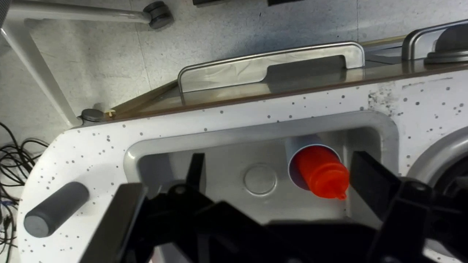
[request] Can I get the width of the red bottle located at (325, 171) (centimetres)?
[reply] 3.4
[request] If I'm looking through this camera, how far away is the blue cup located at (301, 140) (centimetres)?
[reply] 25.5
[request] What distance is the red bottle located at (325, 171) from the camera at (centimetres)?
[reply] 21.7
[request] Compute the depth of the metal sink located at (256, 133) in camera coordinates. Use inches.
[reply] 9.4
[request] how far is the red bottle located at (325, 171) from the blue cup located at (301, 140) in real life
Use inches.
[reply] 1.8
